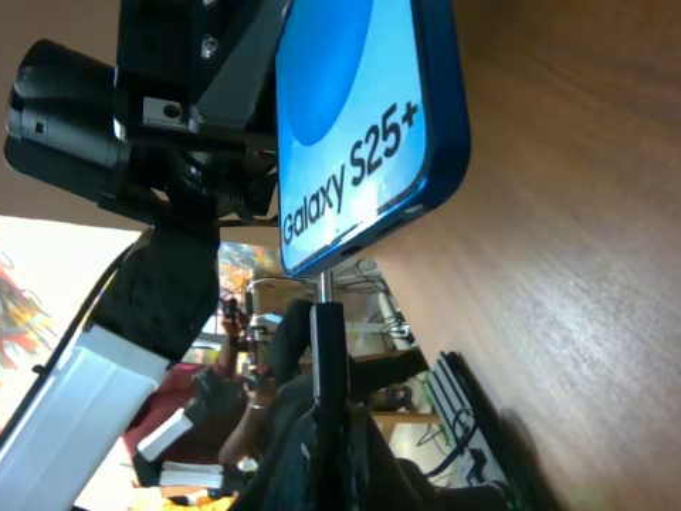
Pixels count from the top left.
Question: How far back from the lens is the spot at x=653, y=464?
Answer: 32.6 centimetres or so.

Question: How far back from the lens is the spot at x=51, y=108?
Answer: 22.0 centimetres or so.

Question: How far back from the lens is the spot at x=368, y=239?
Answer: 9.3 centimetres or so.

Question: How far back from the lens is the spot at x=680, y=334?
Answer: 31.5 centimetres or so.

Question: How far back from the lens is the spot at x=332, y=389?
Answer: 9.1 centimetres or so.

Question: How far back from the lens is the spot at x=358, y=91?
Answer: 9.1 centimetres or so.

